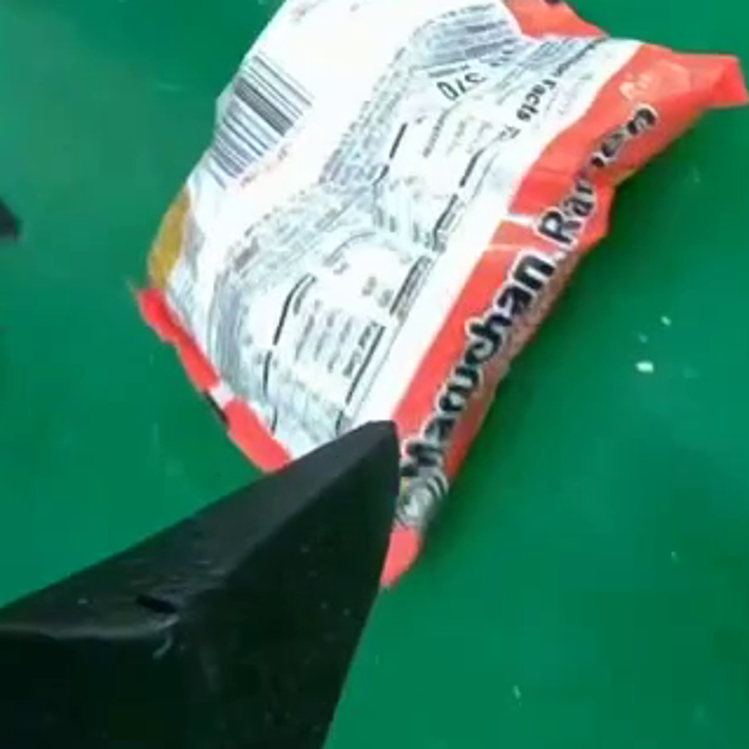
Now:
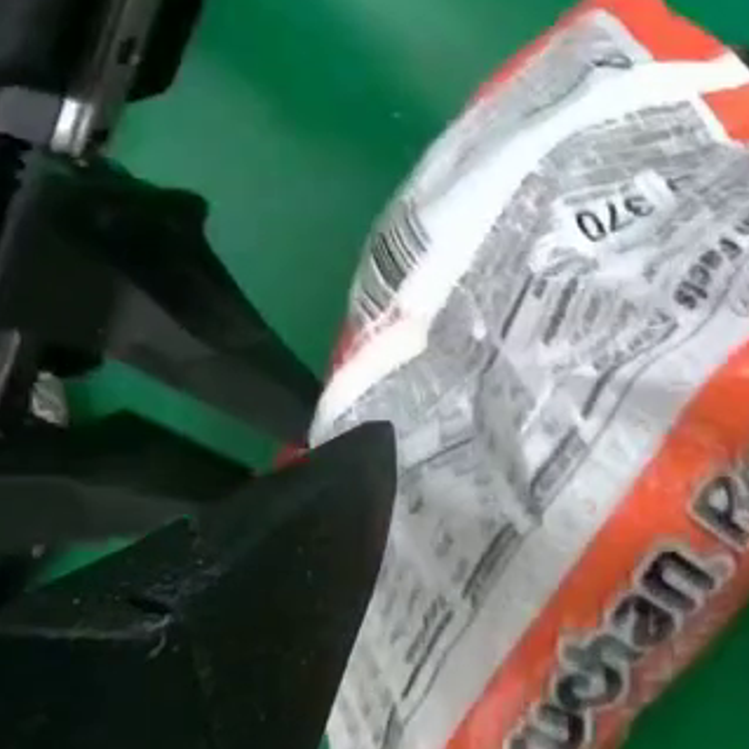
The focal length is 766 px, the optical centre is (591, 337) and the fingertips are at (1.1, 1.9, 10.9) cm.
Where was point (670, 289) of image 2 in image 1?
[514, 111]
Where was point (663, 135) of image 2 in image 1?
[483, 27]
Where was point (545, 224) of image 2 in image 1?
[416, 87]
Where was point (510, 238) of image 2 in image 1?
[389, 97]
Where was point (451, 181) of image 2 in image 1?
[319, 44]
